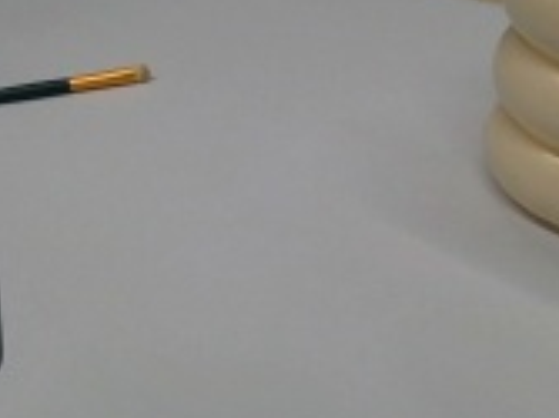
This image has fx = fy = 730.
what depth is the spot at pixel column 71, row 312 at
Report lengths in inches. 10.0 inches
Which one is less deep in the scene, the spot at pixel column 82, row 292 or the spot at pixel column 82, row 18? the spot at pixel column 82, row 292
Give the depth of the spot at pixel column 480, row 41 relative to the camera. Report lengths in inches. 16.4 inches
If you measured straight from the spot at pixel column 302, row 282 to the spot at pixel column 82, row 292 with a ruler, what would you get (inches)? 3.1 inches
